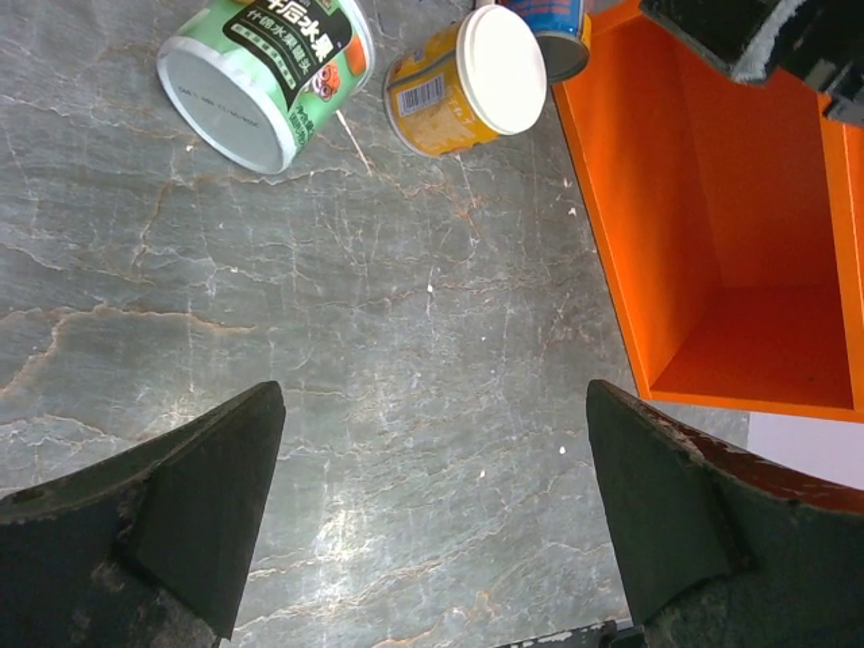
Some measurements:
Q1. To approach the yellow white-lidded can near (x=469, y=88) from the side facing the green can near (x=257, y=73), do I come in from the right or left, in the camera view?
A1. Left

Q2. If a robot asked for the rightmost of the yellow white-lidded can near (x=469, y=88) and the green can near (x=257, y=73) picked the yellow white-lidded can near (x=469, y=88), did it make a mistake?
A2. No

